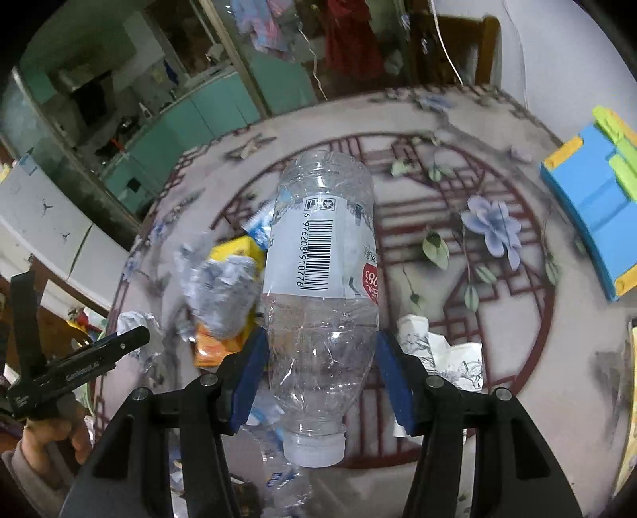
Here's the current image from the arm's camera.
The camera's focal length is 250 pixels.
which one closer to camera, the spot at pixel [474, 412] or the spot at pixel [378, 129]?
=> the spot at pixel [474, 412]
The spot at pixel [215, 103] further away than the spot at pixel [396, 226]? True or false?
=> true
How far is the spot at pixel [159, 405] from me, looking through this camera? In m, please. A rough figure will do.
=> 0.06 metres
In three-dimensional space, how far apart are the spot at pixel [396, 226] and the spot at pixel [378, 129]? In m, please. A rough figure will do.
=> 0.21 metres
Depth comparison between the spot at pixel [132, 365] and the spot at pixel [219, 181]: which is farther?
=> the spot at pixel [219, 181]
